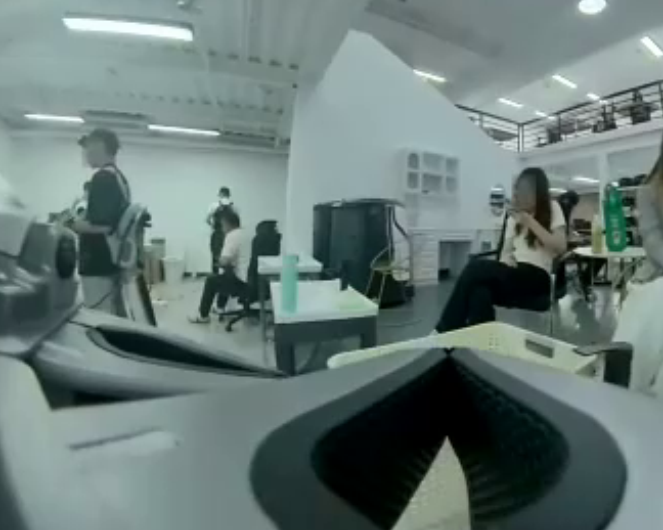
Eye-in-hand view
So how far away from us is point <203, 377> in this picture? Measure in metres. 0.118
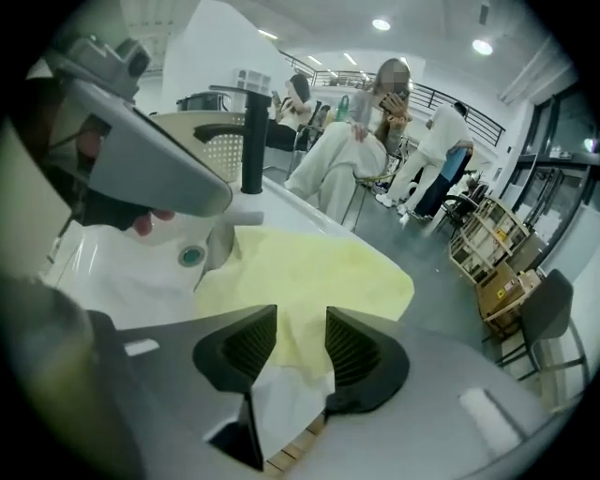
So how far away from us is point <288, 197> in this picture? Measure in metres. 0.275
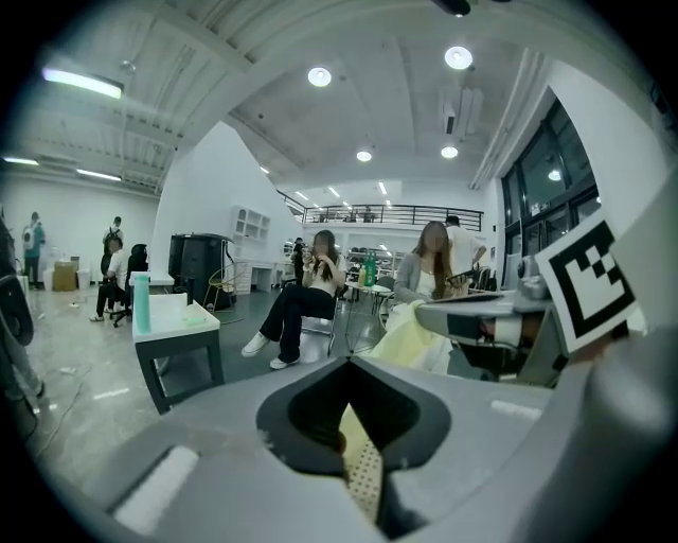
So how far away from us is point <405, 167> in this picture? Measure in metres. 4.851
